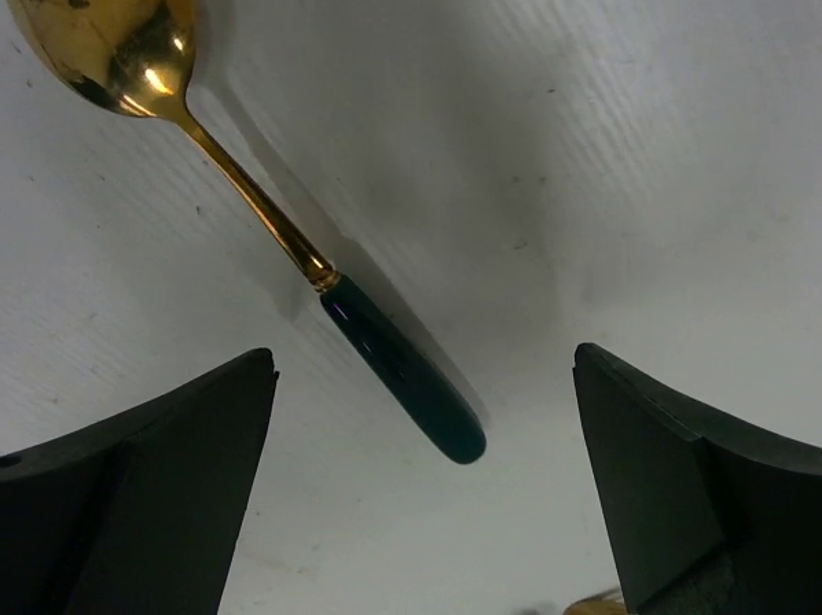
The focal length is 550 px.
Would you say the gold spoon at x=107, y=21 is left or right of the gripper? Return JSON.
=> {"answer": "left"}
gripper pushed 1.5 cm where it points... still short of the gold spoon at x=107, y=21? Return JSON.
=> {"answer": true}
